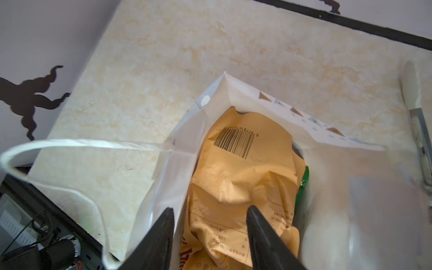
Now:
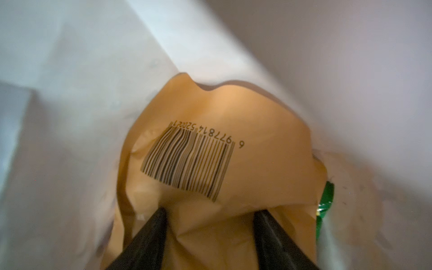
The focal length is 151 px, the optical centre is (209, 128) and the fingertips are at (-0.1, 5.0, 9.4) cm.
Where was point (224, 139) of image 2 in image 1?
[250, 132]
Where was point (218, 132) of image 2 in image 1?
[248, 129]
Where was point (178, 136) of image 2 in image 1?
[229, 132]
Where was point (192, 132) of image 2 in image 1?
[236, 129]
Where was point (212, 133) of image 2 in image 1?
[245, 129]
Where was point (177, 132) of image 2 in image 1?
[229, 130]
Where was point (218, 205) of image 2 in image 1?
[249, 162]
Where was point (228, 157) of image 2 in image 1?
[251, 140]
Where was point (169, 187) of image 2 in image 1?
[226, 151]
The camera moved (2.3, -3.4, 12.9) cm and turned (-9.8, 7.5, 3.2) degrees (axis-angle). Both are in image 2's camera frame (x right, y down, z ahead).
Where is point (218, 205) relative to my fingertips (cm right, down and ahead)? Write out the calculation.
Same point in image 1: (249, 162)
Lens distortion: small
Without the rotation = (249, 162) rotated by (9.8, -7.5, -3.2) degrees = (229, 133)
Parallax in y = 133 − 205 = -72 px
Pixels from centre = 133 − 128 = 5 px
Depth = (focal length × move down − pixels from centre × move ahead) ÷ parallax = (151 × (-3.4) − 5 × 12.9) ÷ (-72) = (-513.4 − 64.5) ÷ (-72) = -577.9 ÷ (-72) = 8.0 cm
Right of the camera ≈ 0.5 cm
Down from the camera ≈ 3.9 cm
From the fingertips = (right, down, depth) − fingertips = (0.5, 3.9, 8.0) − (-0.1, 5.0, 9.4) = (0.6, -1.1, -1.4) cm
Between the fingers? maybe
